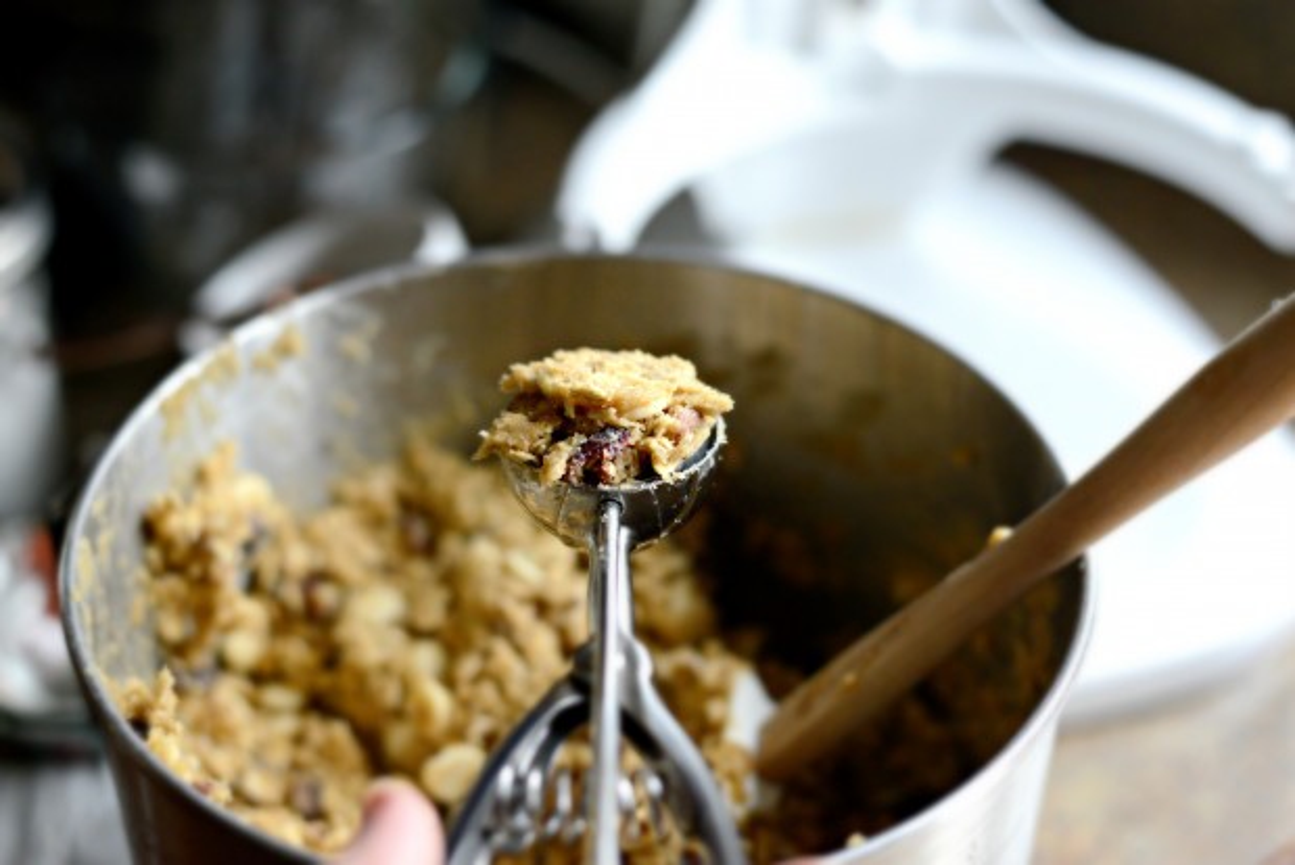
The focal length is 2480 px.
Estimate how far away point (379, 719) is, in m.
0.60
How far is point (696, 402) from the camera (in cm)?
49.5
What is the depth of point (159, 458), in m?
0.56
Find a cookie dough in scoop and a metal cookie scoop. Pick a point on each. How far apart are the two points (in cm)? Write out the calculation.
Cookie dough in scoop: pixel (604, 416), depth: about 48.4 cm
Metal cookie scoop: pixel (600, 696), depth: about 46.1 cm
Gap across the image: about 5.2 cm
Depth gap = 48.4 - 46.1 = 2.3 cm
Straight-line distance = sqrt(gap across the image^2 + depth gap^2) = sqrt(5.2^2 + 2.3^2) = 5.7 cm
